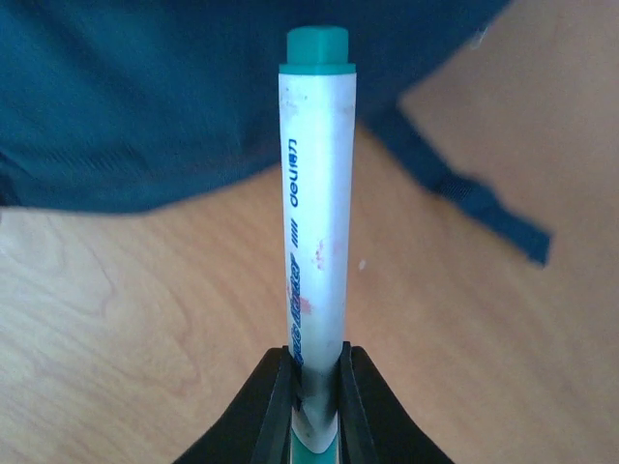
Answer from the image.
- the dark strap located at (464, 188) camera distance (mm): 229
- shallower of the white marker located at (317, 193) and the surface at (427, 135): white marker located at (317, 193)
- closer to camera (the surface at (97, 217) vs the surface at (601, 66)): surface at (97, 217)
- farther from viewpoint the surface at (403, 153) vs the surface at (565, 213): surface at (565, 213)
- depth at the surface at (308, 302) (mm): 75
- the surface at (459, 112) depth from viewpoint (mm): 224
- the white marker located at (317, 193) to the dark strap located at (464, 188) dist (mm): 189
